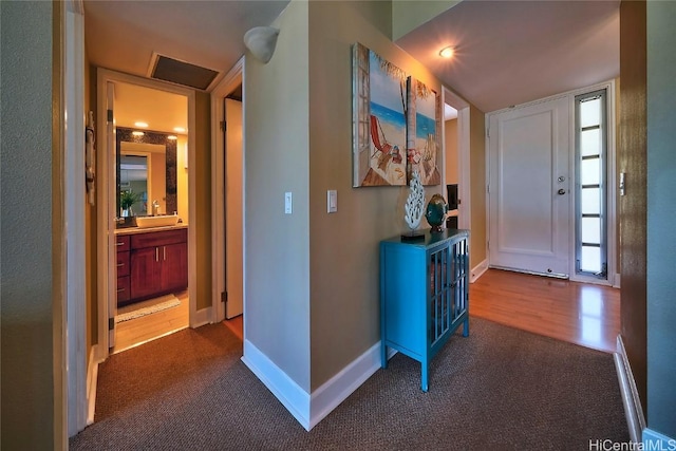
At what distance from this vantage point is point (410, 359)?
184 cm

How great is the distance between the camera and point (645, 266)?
3.57 feet

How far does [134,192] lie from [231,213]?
5.64ft

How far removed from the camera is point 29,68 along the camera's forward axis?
0.62 m

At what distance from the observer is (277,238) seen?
5.11ft

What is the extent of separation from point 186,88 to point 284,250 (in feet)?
6.12

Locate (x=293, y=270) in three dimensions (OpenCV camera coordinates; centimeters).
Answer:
(-23, 24, 143)

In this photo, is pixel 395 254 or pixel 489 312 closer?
pixel 395 254

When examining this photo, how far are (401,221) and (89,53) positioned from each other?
2.39 meters

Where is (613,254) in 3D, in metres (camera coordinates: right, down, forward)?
(2.96, 0.31, 2.96)

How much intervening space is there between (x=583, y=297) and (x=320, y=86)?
3227 millimetres

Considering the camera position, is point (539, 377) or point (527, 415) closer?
point (527, 415)

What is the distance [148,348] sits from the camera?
6.77 ft

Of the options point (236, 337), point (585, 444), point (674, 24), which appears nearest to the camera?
point (674, 24)

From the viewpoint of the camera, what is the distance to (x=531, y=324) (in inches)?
87.7

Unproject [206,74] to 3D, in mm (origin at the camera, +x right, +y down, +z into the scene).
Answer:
(-1036, -1190, 2160)

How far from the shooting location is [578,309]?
2469 mm

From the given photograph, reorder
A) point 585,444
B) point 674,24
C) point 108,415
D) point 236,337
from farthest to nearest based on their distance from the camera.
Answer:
point 236,337 > point 108,415 > point 585,444 > point 674,24

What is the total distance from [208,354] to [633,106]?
2843 millimetres

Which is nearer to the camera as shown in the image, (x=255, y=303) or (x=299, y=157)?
(x=299, y=157)

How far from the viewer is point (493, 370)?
1678 millimetres

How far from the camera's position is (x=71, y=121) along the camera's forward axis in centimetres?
130

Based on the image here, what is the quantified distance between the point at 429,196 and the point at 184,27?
211 cm
